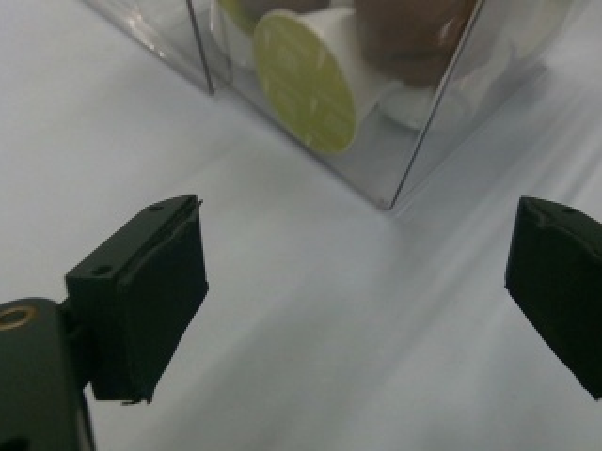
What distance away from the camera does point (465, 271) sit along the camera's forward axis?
0.481ft

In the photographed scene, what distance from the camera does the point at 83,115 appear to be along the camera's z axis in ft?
0.628

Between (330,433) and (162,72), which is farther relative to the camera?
(162,72)

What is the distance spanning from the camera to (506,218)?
0.518 feet

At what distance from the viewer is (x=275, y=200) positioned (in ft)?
0.541

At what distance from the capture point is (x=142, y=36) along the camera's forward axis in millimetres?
219

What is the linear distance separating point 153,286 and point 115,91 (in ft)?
0.503

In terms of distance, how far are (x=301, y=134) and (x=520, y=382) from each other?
0.119 m

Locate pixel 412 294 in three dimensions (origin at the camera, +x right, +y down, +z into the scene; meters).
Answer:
(0.040, 0.024, 0.143)

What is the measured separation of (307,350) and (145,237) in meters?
0.072

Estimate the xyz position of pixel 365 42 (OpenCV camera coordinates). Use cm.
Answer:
(2.0, -5.7, 12.5)

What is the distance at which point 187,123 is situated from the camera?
18.8cm

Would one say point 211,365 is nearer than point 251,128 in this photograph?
Yes

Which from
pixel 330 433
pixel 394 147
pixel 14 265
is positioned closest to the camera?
pixel 330 433

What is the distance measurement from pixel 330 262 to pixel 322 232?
1.3cm

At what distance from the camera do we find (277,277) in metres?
0.147

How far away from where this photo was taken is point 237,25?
16.0cm
